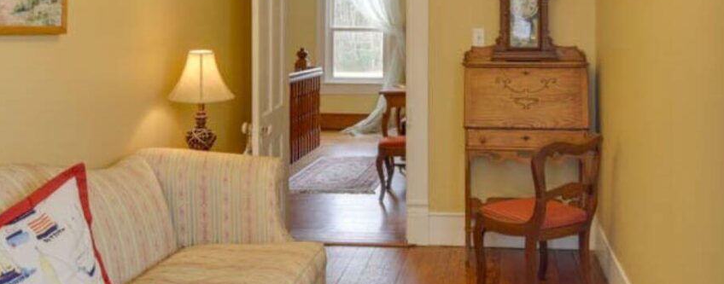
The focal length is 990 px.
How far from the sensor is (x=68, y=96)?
3.27 meters

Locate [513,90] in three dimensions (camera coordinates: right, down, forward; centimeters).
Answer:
(75, -25, 491)

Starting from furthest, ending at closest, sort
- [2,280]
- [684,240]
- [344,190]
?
[344,190] → [684,240] → [2,280]

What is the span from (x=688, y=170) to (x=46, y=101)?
1967mm

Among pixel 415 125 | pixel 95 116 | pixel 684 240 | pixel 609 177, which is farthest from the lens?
pixel 415 125

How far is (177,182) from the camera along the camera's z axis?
3.51m

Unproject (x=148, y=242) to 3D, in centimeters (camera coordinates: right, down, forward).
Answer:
(-70, 33, 324)

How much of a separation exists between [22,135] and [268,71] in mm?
2151

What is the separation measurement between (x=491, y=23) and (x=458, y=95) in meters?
0.42

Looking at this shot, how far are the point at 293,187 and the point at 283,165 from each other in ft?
12.7

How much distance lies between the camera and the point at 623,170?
4.20 m

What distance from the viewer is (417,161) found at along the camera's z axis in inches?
215

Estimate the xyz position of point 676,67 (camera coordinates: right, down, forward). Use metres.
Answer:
(0.95, -0.22, 3.01)

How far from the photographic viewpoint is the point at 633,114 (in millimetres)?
3924

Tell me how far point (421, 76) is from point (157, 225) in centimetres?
239

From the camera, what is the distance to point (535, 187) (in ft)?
13.4

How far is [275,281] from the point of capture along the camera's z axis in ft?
9.64

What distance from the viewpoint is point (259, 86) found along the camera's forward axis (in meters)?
4.76

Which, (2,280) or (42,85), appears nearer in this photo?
(2,280)

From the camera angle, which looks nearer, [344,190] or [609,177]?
[609,177]

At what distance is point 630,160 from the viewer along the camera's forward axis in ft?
13.2

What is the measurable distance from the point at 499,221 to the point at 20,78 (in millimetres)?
2204

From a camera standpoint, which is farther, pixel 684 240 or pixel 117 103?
pixel 117 103
